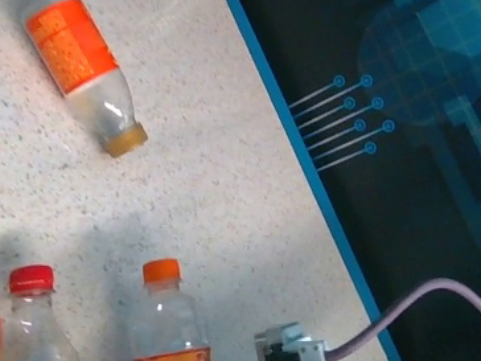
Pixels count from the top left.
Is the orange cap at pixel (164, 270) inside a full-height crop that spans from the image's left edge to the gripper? yes
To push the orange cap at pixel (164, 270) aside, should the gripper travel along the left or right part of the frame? left
